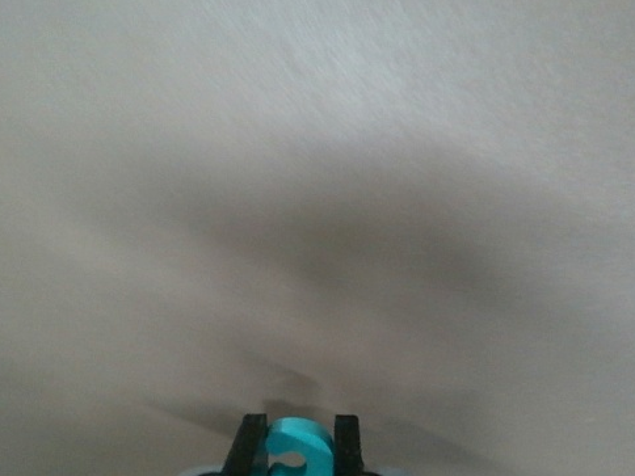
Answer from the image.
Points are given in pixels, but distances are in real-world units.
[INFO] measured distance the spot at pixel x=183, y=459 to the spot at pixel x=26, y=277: 8.3 cm.
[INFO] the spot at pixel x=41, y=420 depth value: 18.3 cm.
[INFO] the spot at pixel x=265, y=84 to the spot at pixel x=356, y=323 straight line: 8.0 cm.
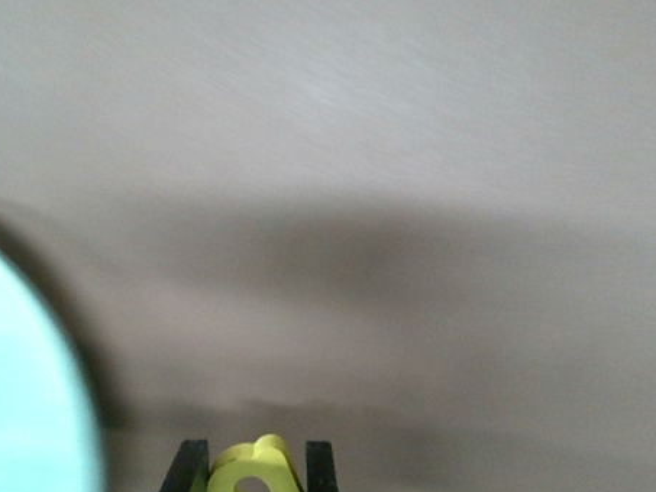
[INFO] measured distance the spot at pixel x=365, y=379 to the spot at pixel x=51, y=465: 12.1 cm.
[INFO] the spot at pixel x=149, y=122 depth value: 19.3 cm.
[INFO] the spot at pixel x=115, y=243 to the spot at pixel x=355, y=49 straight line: 10.8 cm.
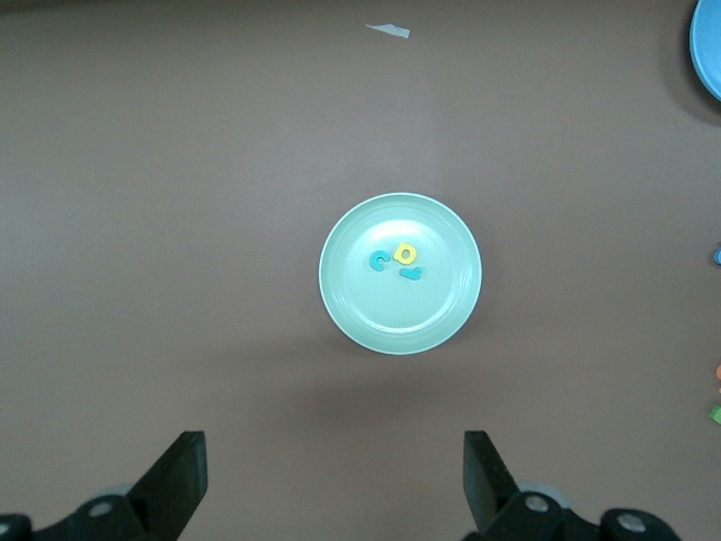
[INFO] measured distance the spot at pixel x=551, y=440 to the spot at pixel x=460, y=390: 14.0 cm.
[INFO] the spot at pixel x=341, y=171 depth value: 54.9 cm.
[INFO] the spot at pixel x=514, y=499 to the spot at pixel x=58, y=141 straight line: 64.9 cm.
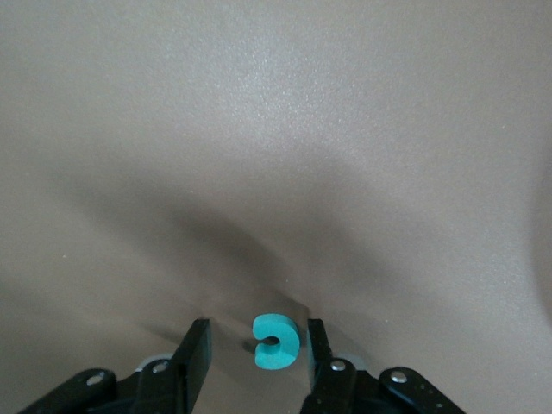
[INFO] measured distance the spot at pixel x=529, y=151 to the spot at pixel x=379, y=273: 8.7 cm.
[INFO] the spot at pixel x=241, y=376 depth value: 16.7 cm.
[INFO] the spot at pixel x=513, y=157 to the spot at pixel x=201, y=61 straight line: 14.5 cm.
